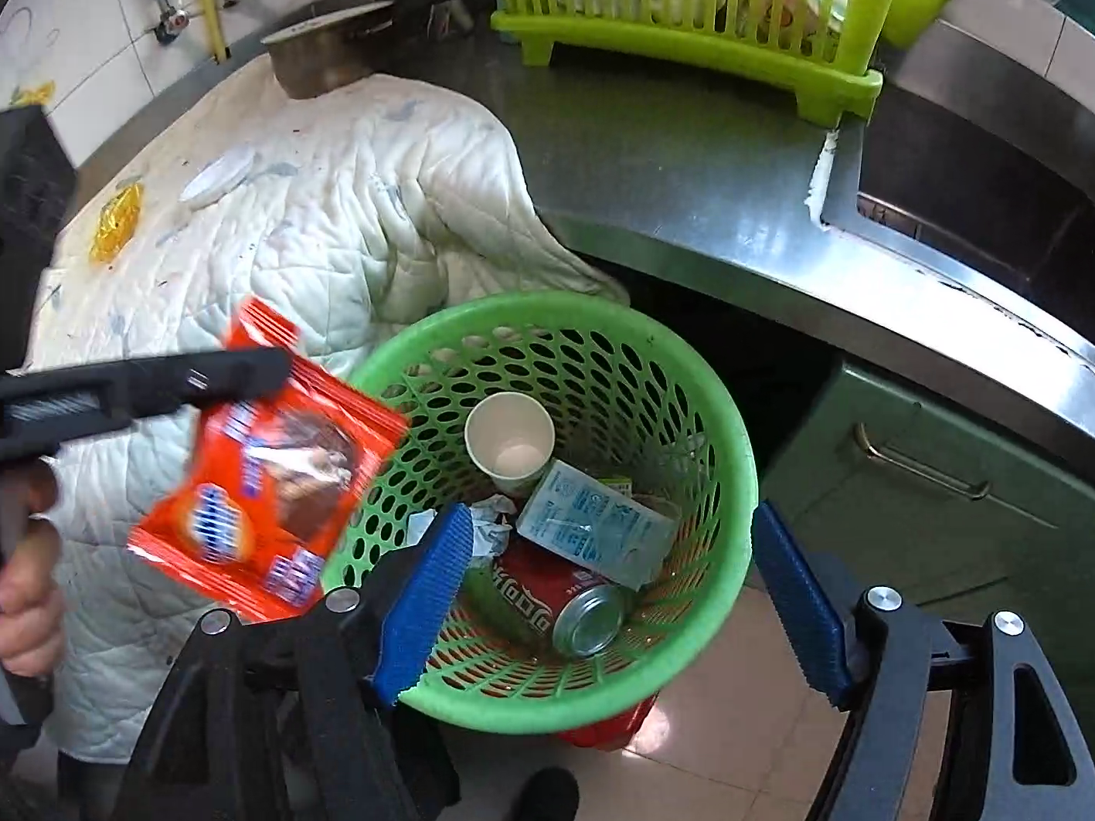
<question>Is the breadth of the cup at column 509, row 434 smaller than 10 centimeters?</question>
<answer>Yes.</answer>
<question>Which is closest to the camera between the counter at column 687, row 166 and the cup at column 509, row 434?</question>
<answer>The counter.</answer>
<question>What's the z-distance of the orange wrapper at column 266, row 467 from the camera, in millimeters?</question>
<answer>137 millimeters.</answer>
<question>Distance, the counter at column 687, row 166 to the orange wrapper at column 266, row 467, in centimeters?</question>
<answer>30.6 centimeters.</answer>
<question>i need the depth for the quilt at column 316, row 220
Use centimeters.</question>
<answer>27.2 centimeters.</answer>
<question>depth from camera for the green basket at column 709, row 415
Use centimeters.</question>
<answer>27.8 centimeters.</answer>
